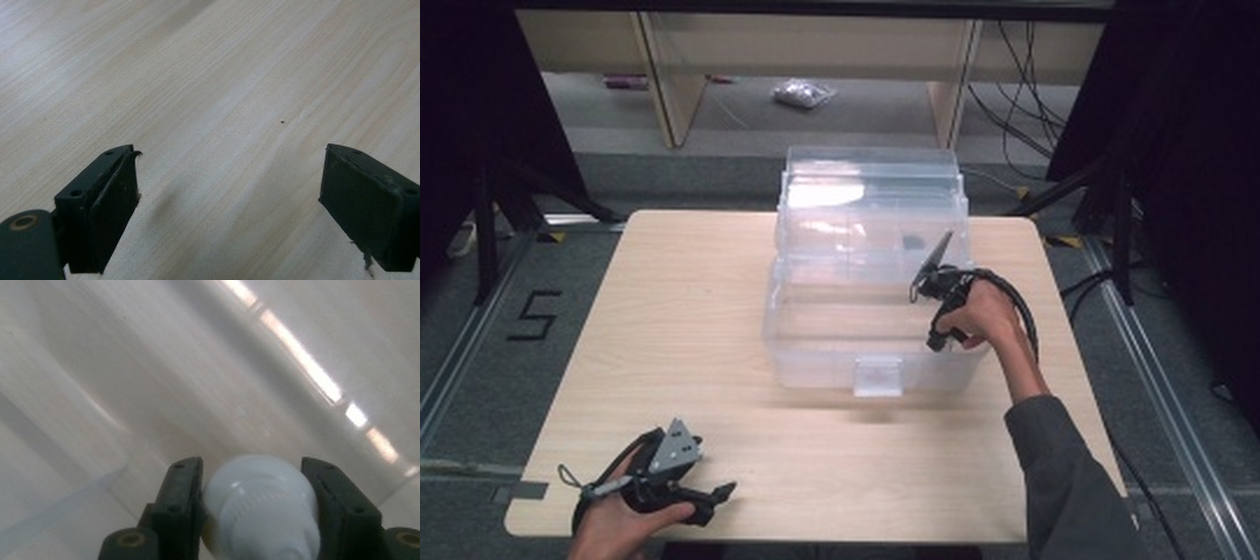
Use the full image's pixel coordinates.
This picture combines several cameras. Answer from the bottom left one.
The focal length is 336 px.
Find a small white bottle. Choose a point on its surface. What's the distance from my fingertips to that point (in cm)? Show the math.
Where the fingertips would meet: pixel (245, 481), depth: about 11.2 cm
Small white bottle: pixel (260, 517), depth: about 7.2 cm
Ahead = object depth - fingertip depth = 7.2 - 11.2 = -4.0 cm
Right of the fingertips: about 0.0 cm
Down from the fingertips: about 0.6 cm
Distance = sqrt(ahead^2 + right^2 + down^2) = sqrt((-4.0)^2 + 0.0^2 + 0.6^2) = 4.0 cm
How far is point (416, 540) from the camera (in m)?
0.07
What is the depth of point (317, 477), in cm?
9.3
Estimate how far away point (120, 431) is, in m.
0.15
